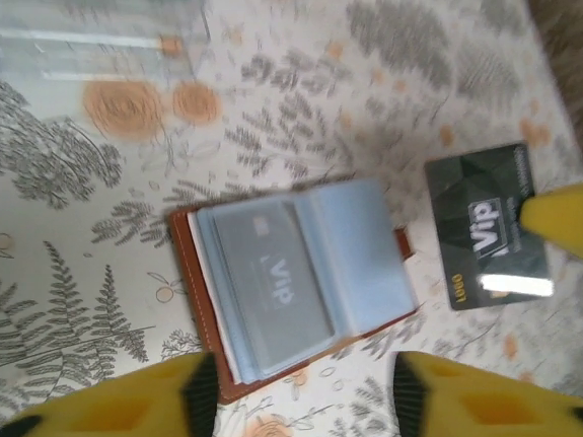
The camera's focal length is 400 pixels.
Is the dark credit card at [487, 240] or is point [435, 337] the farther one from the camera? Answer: point [435, 337]
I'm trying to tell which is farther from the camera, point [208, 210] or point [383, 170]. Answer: point [383, 170]
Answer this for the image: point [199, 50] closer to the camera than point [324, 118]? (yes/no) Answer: yes
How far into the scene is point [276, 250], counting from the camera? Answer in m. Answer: 0.229
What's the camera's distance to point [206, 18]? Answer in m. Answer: 0.262
